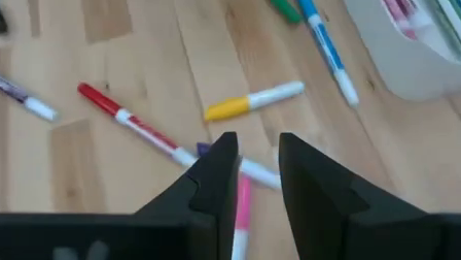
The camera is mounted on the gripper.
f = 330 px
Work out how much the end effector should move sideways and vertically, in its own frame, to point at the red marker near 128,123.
Move 9.0 cm to the left and 6.6 cm down.
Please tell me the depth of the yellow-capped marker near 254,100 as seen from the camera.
Maybe 27.3 cm.
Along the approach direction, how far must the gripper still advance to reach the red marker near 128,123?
I'd say 14.4 cm.
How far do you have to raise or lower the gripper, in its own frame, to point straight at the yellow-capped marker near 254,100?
Go 5.1 cm down.
